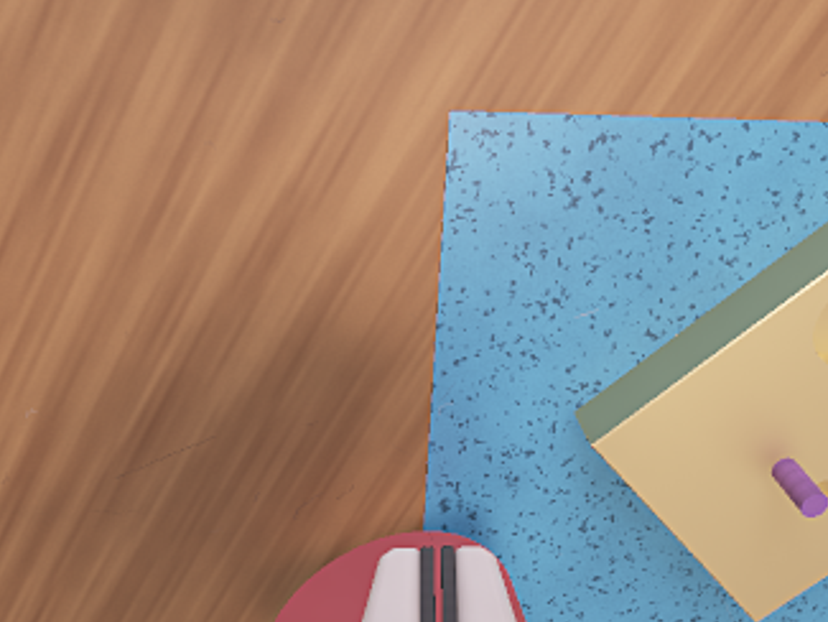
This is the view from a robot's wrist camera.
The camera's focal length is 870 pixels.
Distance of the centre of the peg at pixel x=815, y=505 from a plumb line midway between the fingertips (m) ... 0.12
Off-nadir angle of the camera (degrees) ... 26
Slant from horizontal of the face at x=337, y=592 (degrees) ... 90
